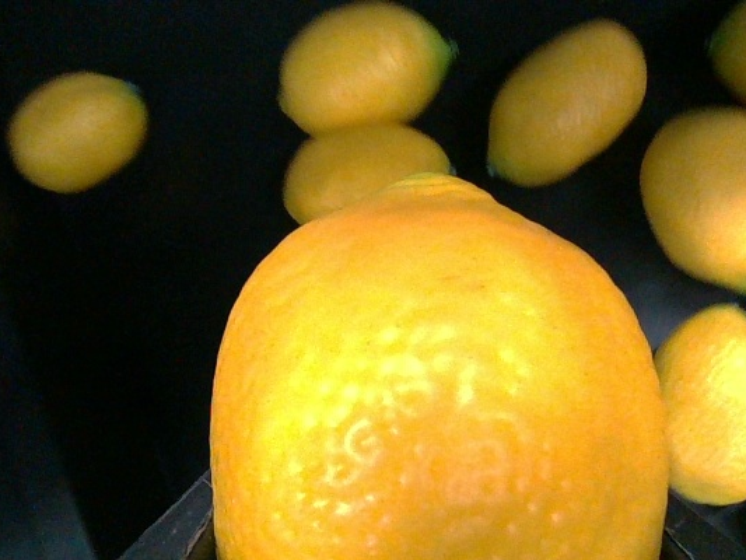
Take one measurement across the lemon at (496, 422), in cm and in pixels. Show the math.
Actual size ≈ 5.9 cm
Edges: (210, 422), (664, 422)
Size in the image = 664 - 210 = 454 px
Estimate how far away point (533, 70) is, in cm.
24.6
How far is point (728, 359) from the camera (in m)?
0.202
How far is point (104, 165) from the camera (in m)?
0.301
